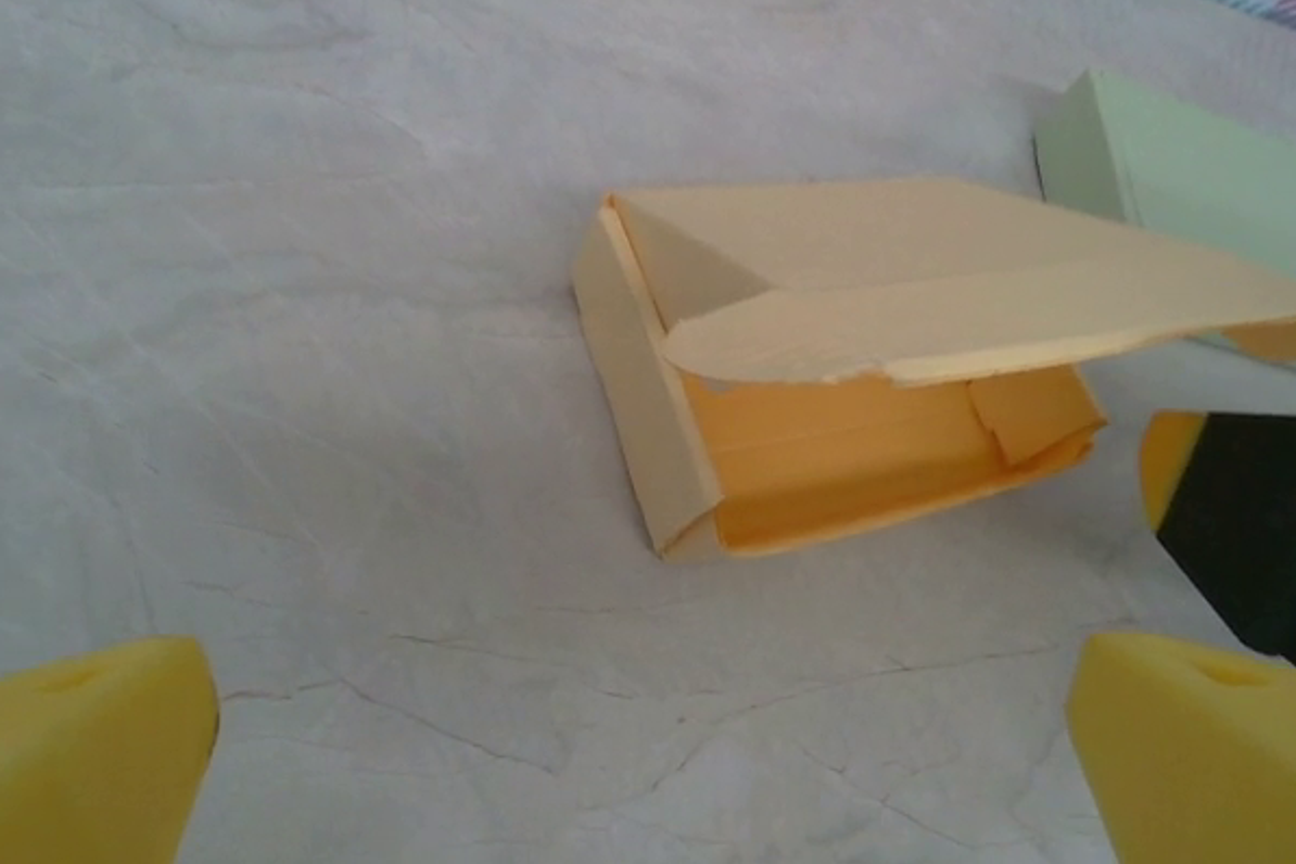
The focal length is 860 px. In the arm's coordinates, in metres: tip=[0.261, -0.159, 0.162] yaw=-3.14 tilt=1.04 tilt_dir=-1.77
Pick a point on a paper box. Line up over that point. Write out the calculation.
Paper box: at (836, 357)
Where the gripper would land: (447, 794)
Error right in the picture ≈ 0.046 m
Error up in the picture ≈ 0.064 m
Picture right, in the arm's axes = (cos(yaw), sin(yaw)) = (cos(-3.14), sin(-3.14)) = (-1.000, -0.002)
Picture up, in the arm's axes = (-sin(yaw), cos(yaw)) = (0.002, -1.000)
Move = error right × picture right + error up × picture up = 0.046 × (-1.000, -0.002) + 0.064 × (0.002, -1.000) = (-0.046, -0.064) m
Target = tip + move = (0.261, -0.159) + (-0.046, -0.064) = (0.215, -0.223) m
Distance to move = √((-0.046)² + (-0.064)²) = 0.079 m
Lined up before the move (within 0.02 m)? 0.079 ≥ 0.02, so no
